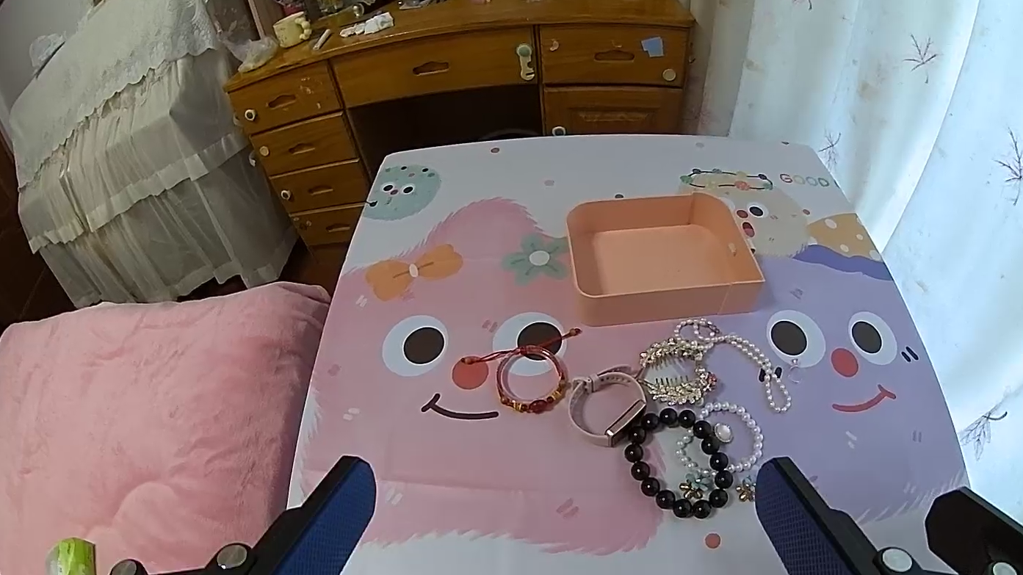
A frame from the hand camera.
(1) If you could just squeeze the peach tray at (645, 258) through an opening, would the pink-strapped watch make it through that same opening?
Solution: yes
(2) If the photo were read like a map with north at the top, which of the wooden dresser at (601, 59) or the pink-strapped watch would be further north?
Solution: the wooden dresser
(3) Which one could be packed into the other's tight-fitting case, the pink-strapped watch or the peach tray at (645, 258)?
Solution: the pink-strapped watch
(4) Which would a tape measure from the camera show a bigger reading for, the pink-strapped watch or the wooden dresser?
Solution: the wooden dresser
